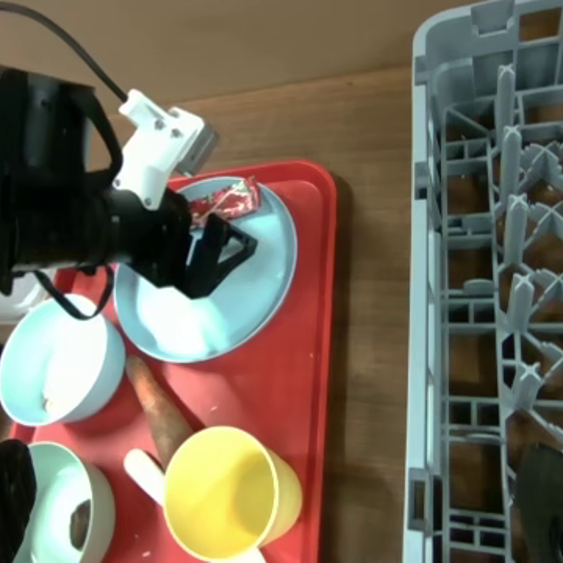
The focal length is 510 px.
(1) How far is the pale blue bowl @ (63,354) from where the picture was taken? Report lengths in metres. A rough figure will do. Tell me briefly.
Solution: About 0.48 m from the camera.
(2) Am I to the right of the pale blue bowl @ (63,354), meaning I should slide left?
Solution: yes
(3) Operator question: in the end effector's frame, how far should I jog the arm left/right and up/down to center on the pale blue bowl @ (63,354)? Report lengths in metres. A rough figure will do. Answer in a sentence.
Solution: Shift 0.20 m to the left and 0.19 m down.
